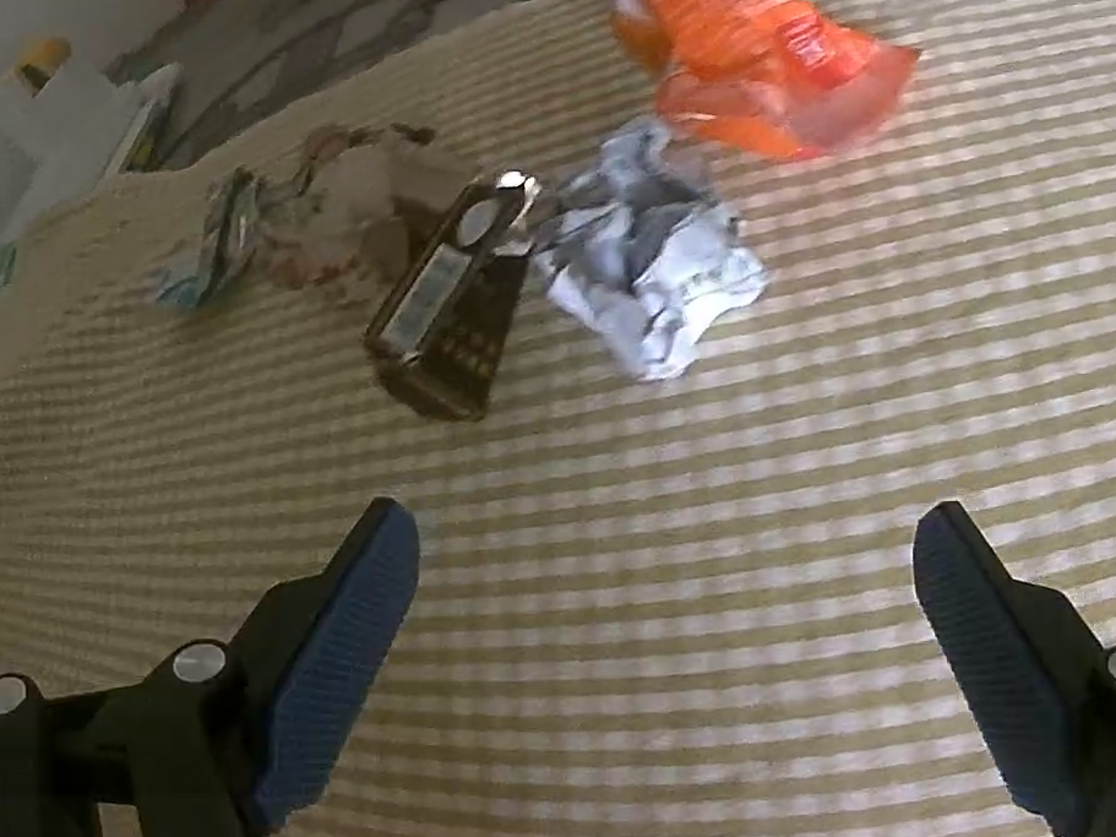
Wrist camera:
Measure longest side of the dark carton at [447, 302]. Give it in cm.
about 7.6cm
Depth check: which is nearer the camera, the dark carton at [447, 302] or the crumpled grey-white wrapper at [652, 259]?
the crumpled grey-white wrapper
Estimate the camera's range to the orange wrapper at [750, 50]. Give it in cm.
about 20.5cm
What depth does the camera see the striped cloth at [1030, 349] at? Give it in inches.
about 7.5in
